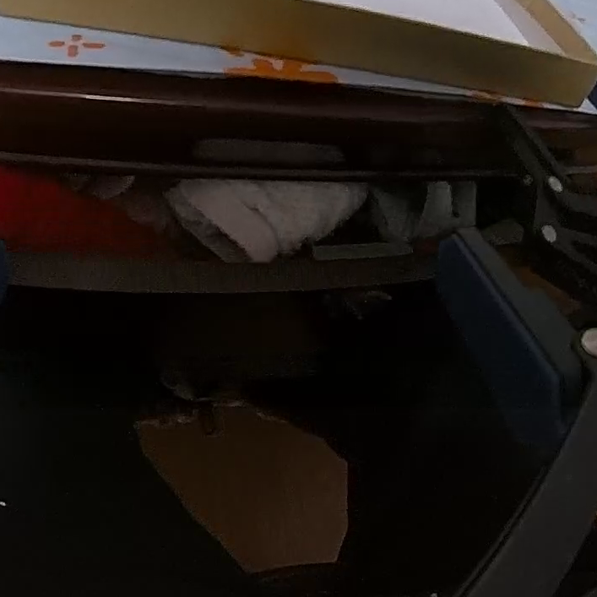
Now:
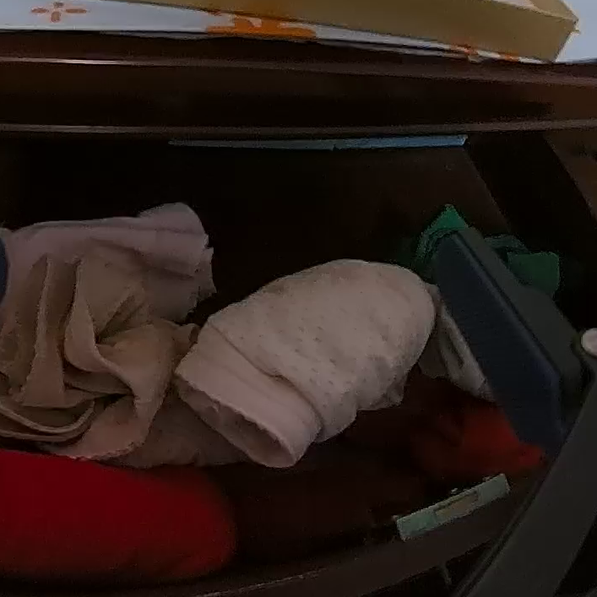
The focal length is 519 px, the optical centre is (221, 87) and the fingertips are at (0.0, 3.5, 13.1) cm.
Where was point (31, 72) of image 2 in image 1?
[44, 105]
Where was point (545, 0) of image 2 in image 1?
[572, 44]
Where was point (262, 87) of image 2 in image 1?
[279, 130]
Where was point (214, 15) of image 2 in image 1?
[234, 55]
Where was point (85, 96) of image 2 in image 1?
[97, 131]
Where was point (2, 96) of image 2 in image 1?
[14, 128]
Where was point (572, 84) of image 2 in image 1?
[595, 129]
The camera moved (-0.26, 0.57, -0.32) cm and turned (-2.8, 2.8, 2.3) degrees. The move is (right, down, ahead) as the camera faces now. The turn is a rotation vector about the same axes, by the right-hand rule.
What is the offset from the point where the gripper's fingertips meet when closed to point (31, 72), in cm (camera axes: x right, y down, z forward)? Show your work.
Same point in image 1: (44, 105)
Lens distortion: too large to triangulate
Depth ≈ 17.1 cm
Right of the camera ≈ -6.6 cm
Down from the camera ≈ -0.5 cm
From the fingertips = (right, down, depth) - fingertips = (-6.6, -0.5, 17.1) - (0.0, 3.5, 13.1) = (-6.6, -4.0, 4.0) cm
Between the fingers? no
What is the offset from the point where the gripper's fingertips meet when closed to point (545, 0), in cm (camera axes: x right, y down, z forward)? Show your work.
Same point in image 1: (572, 44)
Lens distortion: too large to triangulate
Depth ≈ 24.3 cm
Right of the camera ≈ 18.0 cm
Down from the camera ≈ -4.8 cm
From the fingertips = (right, down, depth) - fingertips = (18.0, -4.8, 24.3) - (0.0, 3.5, 13.1) = (18.0, -8.3, 11.2) cm
Between the fingers? no
